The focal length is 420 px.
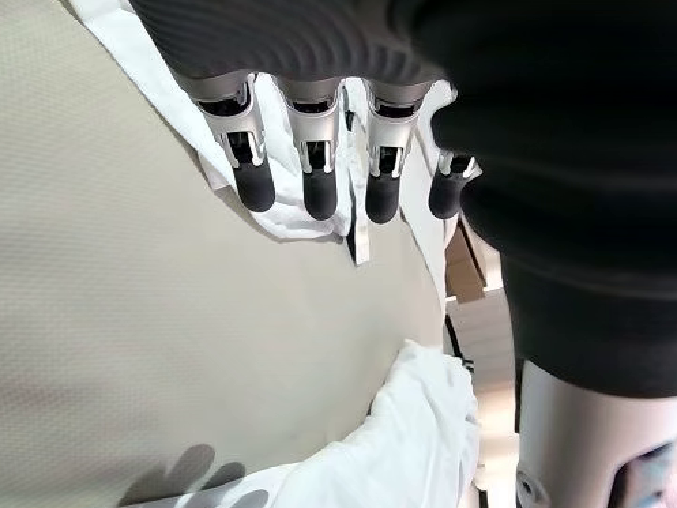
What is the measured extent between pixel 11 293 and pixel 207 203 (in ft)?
0.377

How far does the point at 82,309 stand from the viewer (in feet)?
0.694

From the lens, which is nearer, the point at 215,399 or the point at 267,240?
the point at 215,399

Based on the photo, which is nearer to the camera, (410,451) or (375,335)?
(410,451)

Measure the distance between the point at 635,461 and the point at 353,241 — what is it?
1.224 feet

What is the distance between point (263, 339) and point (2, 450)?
14.8 centimetres

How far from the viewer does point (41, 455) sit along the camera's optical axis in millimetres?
211

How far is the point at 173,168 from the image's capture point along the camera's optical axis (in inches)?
10.22

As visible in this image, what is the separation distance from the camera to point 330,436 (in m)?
0.322

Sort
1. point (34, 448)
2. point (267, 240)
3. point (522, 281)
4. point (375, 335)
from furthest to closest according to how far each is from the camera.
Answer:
point (375, 335)
point (267, 240)
point (34, 448)
point (522, 281)

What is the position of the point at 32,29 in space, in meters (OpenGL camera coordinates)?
(-0.144, 0.105, -0.214)

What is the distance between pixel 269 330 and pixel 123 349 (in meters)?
0.098

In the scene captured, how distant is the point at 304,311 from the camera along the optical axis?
334 millimetres

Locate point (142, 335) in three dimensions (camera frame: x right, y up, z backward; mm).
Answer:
(-106, -44, -228)

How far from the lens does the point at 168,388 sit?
0.234 meters

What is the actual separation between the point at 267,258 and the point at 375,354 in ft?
0.561

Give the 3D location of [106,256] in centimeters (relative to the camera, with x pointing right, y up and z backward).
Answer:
(-11.8, -0.2, -22.1)

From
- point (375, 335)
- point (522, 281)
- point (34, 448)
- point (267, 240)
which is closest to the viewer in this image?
point (522, 281)

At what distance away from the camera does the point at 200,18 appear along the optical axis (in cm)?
7.9

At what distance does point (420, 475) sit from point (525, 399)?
0.294 meters

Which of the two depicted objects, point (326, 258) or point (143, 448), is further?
point (326, 258)

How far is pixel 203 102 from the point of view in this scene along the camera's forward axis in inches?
4.52

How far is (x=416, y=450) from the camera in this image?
33.1cm
